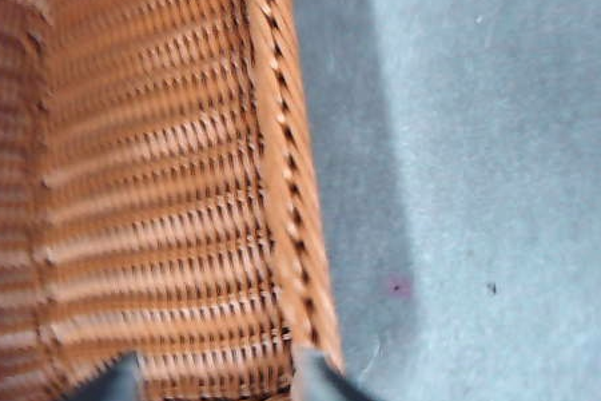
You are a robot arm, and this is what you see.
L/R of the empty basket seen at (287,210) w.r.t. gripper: Right.
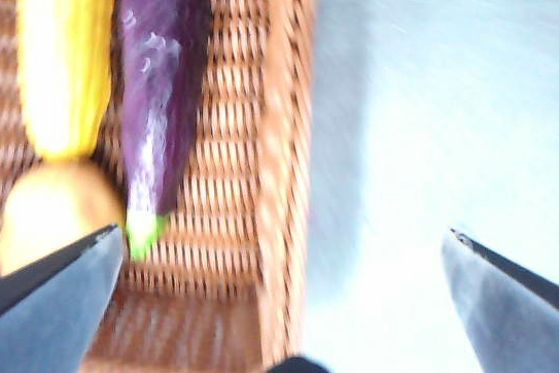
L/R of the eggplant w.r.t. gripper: Left.
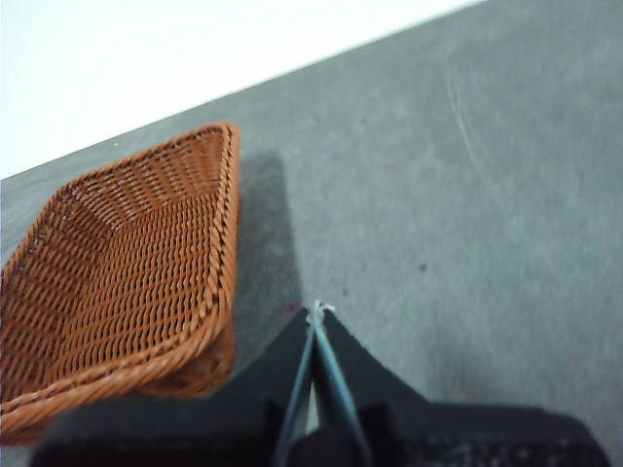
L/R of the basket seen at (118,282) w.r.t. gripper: Left.
